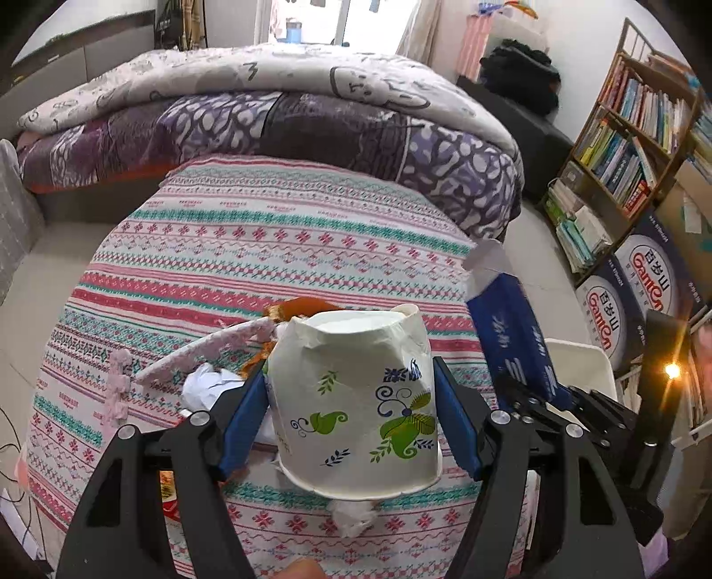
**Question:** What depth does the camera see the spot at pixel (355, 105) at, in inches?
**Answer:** 17.4 in.

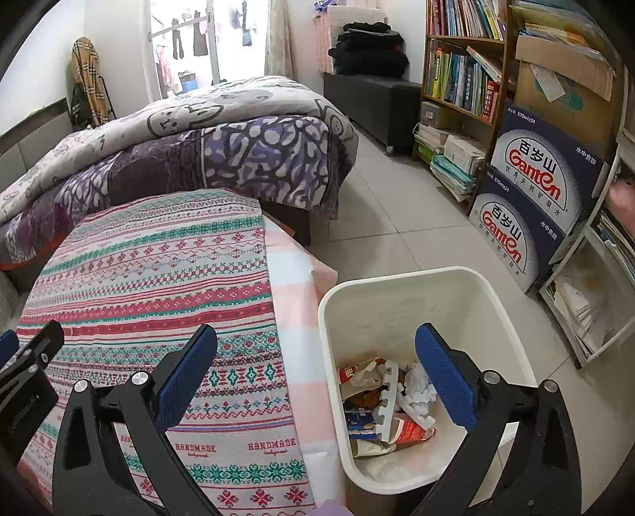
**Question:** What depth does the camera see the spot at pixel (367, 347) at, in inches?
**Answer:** 14.3 in.

